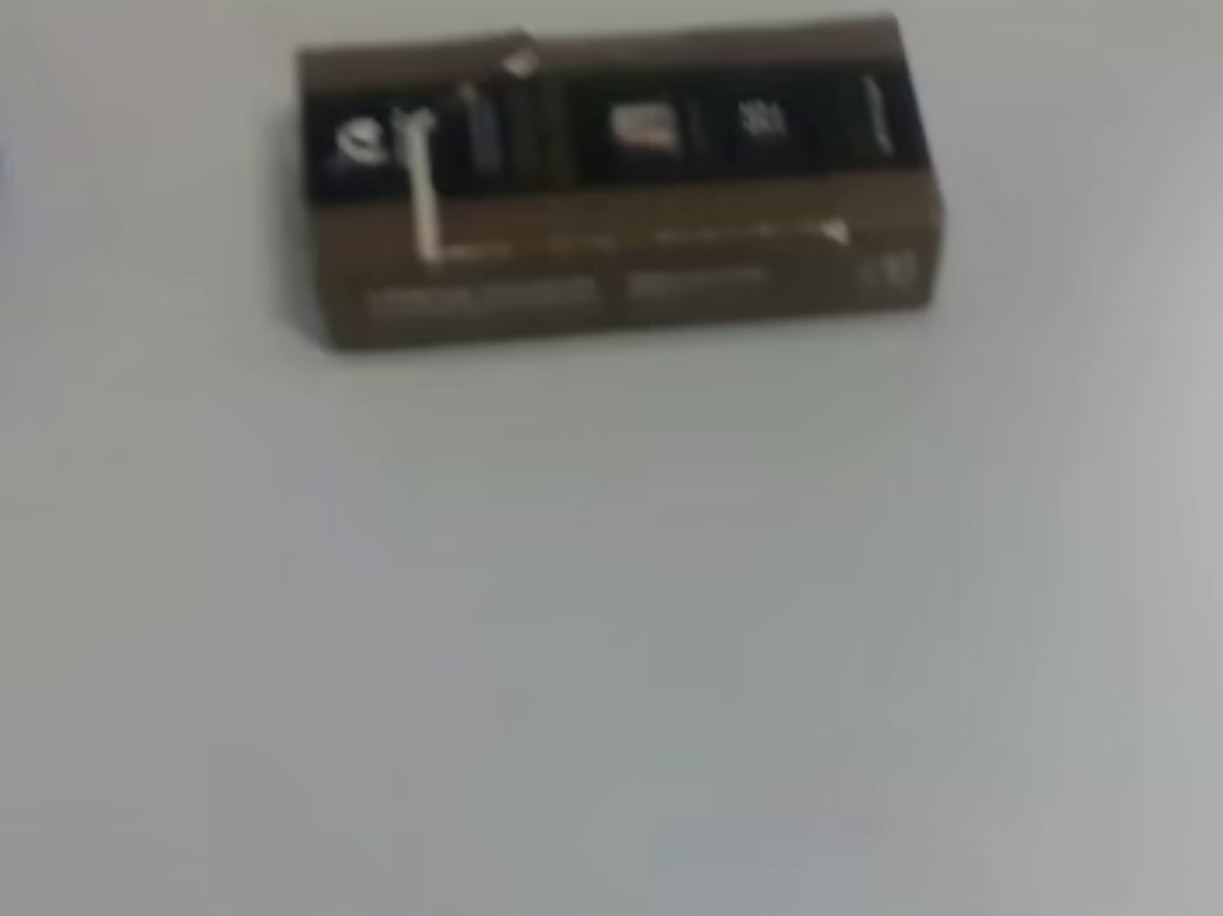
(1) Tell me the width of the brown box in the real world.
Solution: 6.8 cm
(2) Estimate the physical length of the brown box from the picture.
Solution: 14.2 cm
